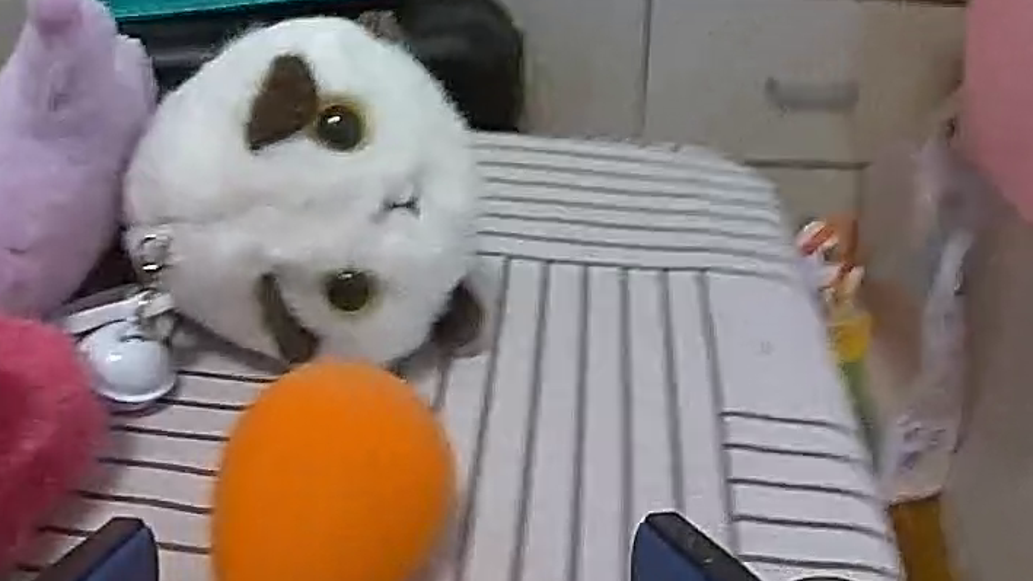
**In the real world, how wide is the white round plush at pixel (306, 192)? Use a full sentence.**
The true width of the white round plush at pixel (306, 192) is 7.2 centimetres.

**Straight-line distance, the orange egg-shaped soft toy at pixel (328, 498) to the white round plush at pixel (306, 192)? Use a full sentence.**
Going straight from the orange egg-shaped soft toy at pixel (328, 498) to the white round plush at pixel (306, 192) covers 6.2 centimetres.

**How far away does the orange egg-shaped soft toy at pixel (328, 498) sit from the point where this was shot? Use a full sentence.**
By my estimate, the orange egg-shaped soft toy at pixel (328, 498) is 16.5 centimetres from the camera.

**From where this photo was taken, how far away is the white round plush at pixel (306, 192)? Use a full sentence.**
In this image, the depth of the white round plush at pixel (306, 192) is roughly 20.2 centimetres.

